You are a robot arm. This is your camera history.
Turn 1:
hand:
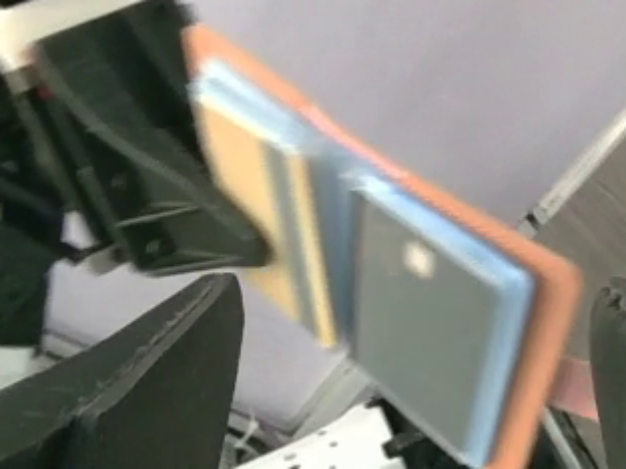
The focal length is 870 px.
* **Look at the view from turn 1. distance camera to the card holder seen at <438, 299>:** 9.5 in.
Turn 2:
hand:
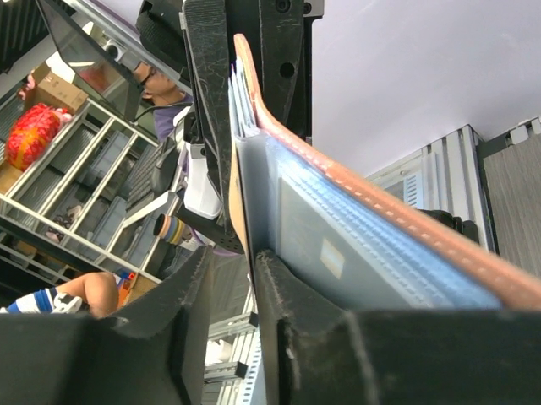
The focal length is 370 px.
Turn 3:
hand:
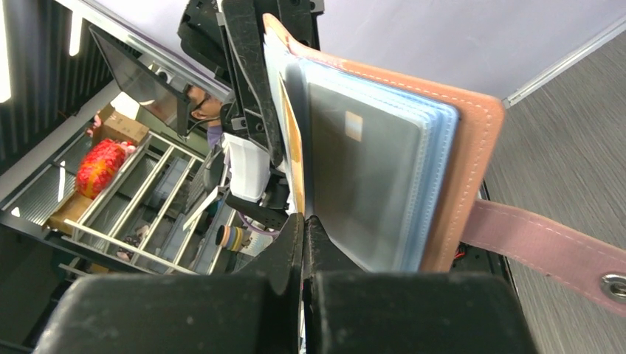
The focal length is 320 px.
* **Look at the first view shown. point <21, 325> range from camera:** 17.9 in.
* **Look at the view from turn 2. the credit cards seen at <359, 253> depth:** 3.3 in.
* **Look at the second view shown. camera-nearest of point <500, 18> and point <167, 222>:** Point <500, 18>.
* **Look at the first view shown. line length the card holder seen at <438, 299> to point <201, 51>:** 4.5 in.
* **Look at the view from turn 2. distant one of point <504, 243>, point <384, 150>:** Point <384, 150>.
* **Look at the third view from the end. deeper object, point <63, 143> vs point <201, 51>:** Point <63, 143>.
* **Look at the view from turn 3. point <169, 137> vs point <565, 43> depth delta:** 140.1 in.
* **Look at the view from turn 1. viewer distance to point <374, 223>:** 9.7 in.
